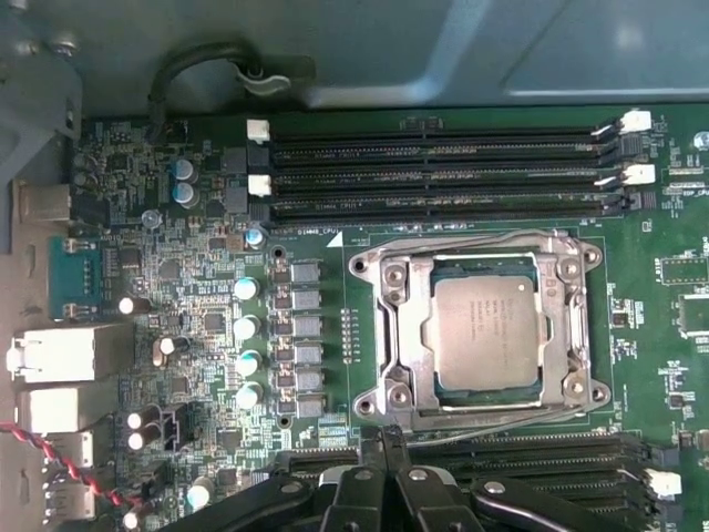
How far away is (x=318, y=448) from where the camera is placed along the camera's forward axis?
0.17 metres

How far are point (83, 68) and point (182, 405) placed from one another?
4.74 inches

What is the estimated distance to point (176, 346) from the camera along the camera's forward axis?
162 millimetres

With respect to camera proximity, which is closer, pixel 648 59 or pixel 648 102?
pixel 648 59

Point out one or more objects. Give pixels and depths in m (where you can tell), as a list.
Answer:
- thin wire lever (474, 242)
- cpu cover (404, 334): 0.168 m

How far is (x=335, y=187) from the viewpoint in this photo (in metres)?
0.17

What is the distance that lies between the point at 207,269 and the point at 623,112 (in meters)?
0.18

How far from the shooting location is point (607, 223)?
17.8 cm

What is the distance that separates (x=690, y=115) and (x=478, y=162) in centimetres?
9.5

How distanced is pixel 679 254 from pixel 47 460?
253 mm

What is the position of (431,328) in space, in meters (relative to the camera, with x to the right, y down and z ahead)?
(0.029, 0.022, 0.167)

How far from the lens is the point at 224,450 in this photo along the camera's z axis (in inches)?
6.69

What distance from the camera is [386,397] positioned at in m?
0.17

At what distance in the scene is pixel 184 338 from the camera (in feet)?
0.56

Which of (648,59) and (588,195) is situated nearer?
(648,59)

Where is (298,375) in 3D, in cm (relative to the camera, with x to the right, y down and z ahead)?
(-2.1, 3.9, 16.5)

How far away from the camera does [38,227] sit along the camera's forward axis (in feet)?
0.50
